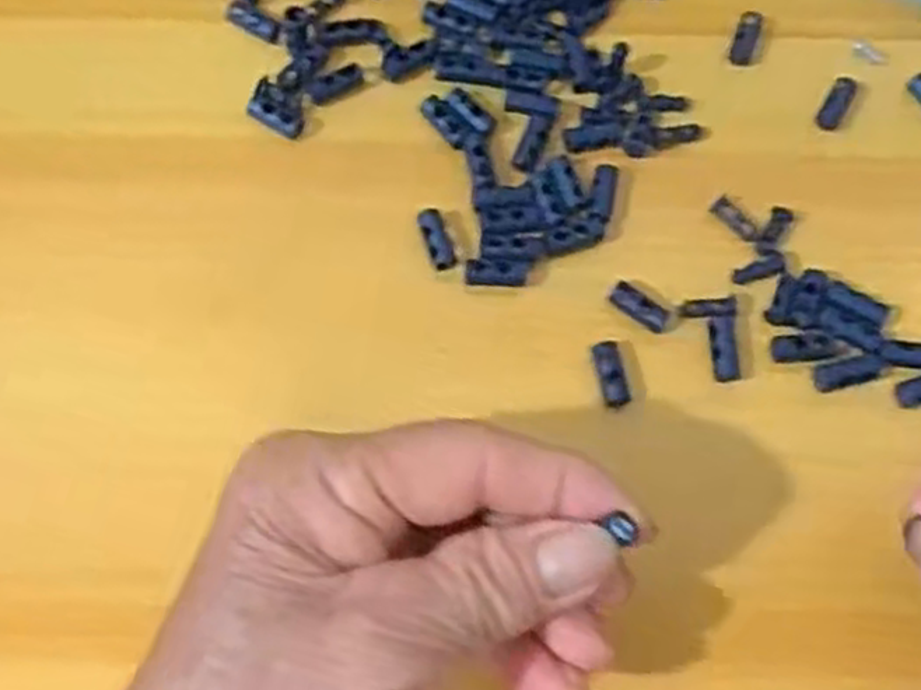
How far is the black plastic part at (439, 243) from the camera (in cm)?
31.1
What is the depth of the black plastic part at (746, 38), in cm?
34.8
